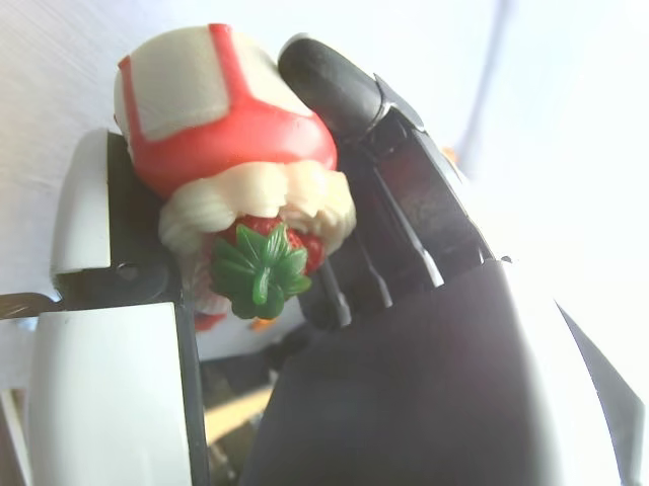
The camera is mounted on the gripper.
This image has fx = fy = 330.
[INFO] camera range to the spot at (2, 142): 15.3cm
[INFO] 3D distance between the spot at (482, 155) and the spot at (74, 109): 42.5cm
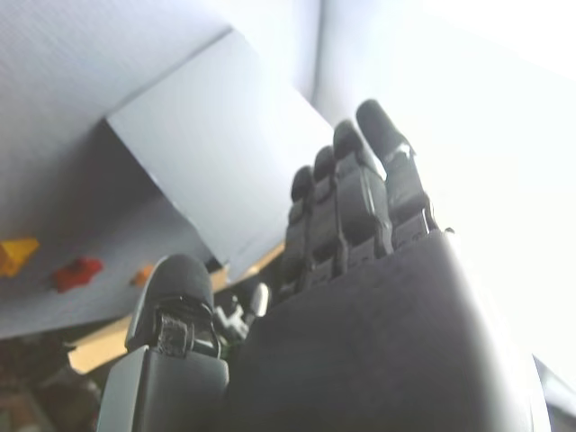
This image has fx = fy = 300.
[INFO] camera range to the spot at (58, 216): 30.8cm
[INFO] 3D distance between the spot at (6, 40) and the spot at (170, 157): 11.2cm
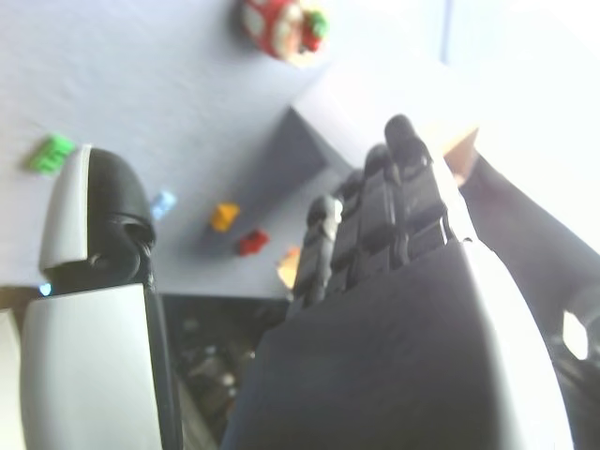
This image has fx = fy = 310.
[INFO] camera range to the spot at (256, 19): 24.6cm
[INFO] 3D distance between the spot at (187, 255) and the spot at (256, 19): 34.2cm
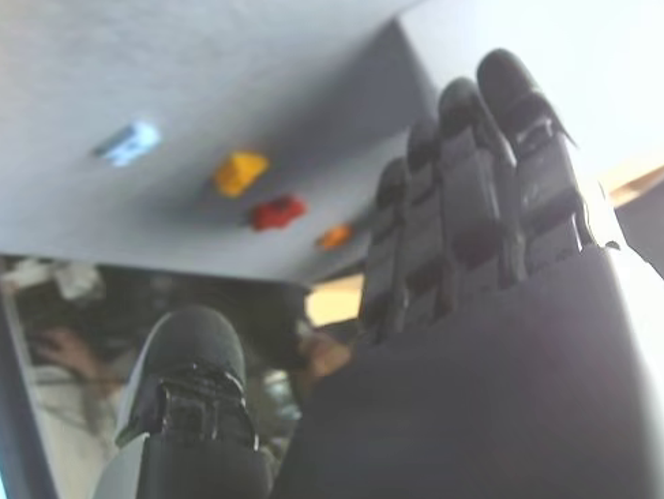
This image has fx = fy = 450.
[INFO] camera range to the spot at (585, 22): 24.9cm
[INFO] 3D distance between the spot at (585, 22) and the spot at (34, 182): 36.5cm
